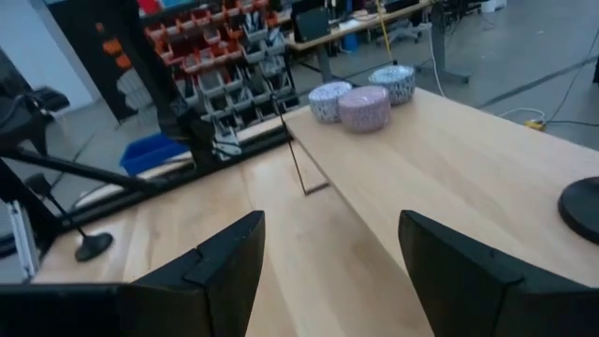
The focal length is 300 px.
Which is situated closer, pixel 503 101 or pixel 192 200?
pixel 192 200

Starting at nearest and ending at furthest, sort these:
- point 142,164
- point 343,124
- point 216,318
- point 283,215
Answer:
point 216,318, point 343,124, point 283,215, point 142,164

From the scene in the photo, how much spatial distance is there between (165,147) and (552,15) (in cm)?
469.6

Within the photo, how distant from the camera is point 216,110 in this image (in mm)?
2420

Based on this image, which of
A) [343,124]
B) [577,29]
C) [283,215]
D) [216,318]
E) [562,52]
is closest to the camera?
[216,318]

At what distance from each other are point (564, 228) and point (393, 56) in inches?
170.43

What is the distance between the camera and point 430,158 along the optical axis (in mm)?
295

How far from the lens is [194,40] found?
225.9 centimetres

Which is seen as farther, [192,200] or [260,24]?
[260,24]

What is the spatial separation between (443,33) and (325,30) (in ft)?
4.16

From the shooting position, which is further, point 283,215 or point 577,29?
point 577,29

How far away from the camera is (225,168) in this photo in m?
0.72

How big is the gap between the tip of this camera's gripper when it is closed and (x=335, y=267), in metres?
0.31

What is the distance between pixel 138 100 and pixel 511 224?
10.328 ft

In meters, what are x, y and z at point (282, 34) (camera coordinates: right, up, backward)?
(-0.161, 1.062, -2.349)

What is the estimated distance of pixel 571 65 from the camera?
2498 millimetres

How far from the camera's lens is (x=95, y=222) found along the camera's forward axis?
0.67 metres

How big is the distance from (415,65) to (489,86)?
106.6cm

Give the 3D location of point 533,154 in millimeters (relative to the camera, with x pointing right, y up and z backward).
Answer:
(199, 14, -260)

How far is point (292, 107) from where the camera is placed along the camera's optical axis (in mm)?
2617

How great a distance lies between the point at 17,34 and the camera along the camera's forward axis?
3.88 meters

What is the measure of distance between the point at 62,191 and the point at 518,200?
3670 mm

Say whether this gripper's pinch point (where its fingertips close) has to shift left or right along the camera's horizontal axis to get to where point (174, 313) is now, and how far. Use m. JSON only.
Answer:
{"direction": "left", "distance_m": 0.031}

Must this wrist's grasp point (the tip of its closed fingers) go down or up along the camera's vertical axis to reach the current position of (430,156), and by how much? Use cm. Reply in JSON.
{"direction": "up", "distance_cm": 3.2}

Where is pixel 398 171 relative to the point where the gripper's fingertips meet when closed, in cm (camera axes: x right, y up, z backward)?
(8.1, 1.7, -18.2)

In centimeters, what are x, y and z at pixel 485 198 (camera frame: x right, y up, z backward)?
(14.1, -2.2, -23.3)

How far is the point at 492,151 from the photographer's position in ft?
0.92
